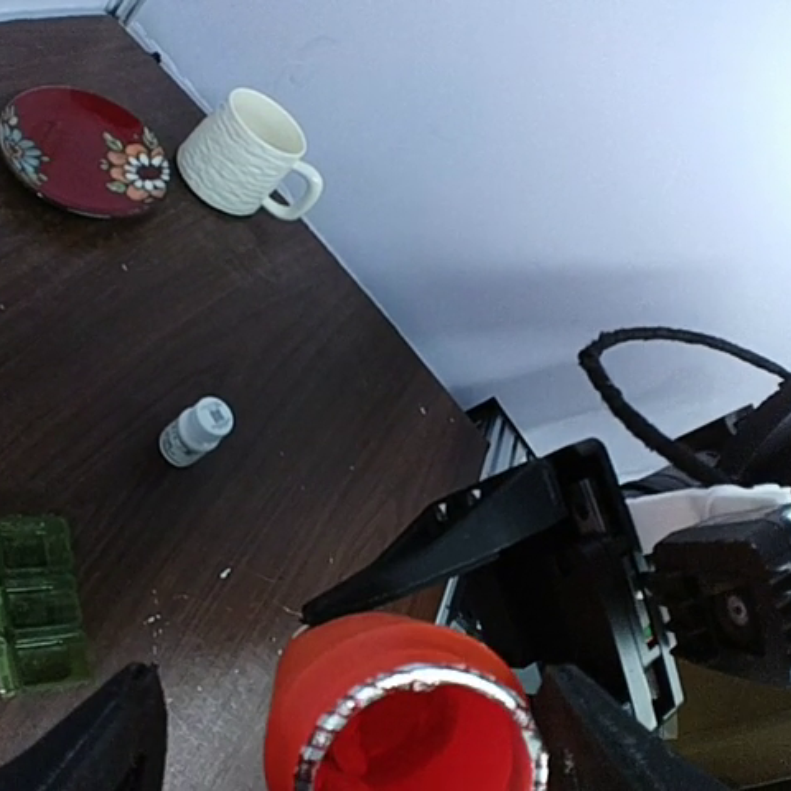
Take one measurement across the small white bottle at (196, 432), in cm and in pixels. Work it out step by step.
True span ≈ 2.9 cm
Edges: (179, 415), (213, 449)
Span in pixels = √((213 - 179)² + (449 - 415)²) = 48 px
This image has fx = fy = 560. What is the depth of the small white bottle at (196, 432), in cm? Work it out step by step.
Depth = focal length · true span / span in pixels = 560 · 2.9 / 48 = 33.8 cm
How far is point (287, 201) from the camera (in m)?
0.53
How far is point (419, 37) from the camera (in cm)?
48.7
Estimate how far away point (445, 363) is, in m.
0.69
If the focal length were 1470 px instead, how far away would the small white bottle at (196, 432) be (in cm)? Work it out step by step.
Depth = focal length · true span / span in pixels = 1470 · 2.9 / 48 = 88.8 cm
